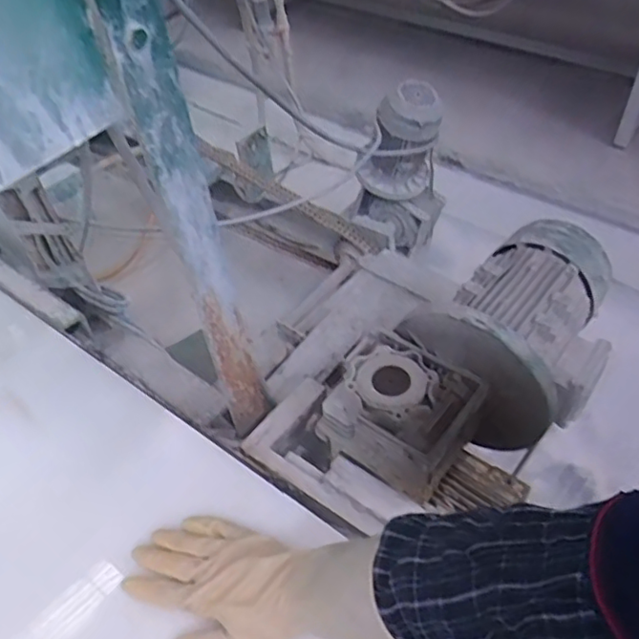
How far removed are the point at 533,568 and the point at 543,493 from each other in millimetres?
1203

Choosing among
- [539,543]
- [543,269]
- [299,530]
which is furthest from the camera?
[543,269]

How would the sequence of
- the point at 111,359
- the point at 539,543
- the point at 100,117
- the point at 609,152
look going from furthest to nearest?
the point at 609,152
the point at 111,359
the point at 100,117
the point at 539,543

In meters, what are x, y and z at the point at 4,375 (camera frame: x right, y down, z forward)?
(-0.402, 0.072, 0.756)

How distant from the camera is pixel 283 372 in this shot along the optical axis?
3.088 feet

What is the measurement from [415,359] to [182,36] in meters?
1.96

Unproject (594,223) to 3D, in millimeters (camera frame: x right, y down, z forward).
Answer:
(955, -335, 2084)

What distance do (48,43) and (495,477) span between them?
60.0 cm

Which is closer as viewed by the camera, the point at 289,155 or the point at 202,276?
the point at 202,276

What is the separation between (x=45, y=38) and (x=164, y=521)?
0.46 m

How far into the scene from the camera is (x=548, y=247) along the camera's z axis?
706 millimetres

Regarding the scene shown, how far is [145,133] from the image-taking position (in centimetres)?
45.3

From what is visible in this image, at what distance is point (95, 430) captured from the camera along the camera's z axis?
2.279 ft

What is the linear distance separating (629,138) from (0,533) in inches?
94.92

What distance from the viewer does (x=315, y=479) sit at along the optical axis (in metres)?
0.67

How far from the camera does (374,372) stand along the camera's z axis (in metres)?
0.63

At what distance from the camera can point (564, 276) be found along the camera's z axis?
0.69m

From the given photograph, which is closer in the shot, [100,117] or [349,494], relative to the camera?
[100,117]

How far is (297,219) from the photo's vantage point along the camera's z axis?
1.84 m

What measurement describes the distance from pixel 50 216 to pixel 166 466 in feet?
1.32

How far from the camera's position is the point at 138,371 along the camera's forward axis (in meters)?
0.94

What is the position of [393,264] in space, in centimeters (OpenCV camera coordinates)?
(15.1, -11.4, 123.1)

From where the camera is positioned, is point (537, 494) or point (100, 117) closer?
point (100, 117)
